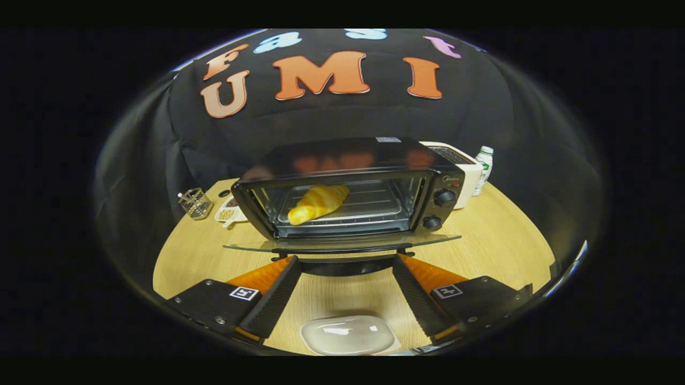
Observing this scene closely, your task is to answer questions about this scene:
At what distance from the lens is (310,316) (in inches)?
9.62

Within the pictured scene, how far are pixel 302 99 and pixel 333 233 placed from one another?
0.670 meters

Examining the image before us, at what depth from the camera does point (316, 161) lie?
310 millimetres

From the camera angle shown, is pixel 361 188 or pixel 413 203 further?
pixel 361 188

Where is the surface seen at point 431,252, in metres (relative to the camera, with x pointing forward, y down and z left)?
(0.343, 0.134, -0.189)

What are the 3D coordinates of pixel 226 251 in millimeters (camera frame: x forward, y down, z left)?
(362, 155, 314)

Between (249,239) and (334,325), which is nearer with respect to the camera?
(334,325)

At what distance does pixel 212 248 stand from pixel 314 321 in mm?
358

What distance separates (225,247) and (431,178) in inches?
20.09

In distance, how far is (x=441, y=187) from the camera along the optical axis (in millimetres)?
261

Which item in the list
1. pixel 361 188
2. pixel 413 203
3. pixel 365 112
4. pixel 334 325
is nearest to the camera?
pixel 334 325

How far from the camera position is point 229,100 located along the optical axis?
0.588 meters

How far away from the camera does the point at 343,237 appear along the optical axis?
359mm

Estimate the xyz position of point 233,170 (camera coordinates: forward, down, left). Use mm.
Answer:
(894, -201, 686)

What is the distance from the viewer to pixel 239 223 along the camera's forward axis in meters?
0.446

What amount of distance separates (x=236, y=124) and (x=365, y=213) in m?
0.838

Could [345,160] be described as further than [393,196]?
No

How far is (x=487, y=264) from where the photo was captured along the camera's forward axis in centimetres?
28.4

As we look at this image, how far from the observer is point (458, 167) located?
0.253 m

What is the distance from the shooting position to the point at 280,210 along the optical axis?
0.371 meters

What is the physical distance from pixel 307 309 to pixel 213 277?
10.15 inches

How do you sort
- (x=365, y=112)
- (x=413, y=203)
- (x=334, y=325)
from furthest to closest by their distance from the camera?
1. (x=365, y=112)
2. (x=413, y=203)
3. (x=334, y=325)

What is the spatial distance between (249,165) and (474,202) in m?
1.085
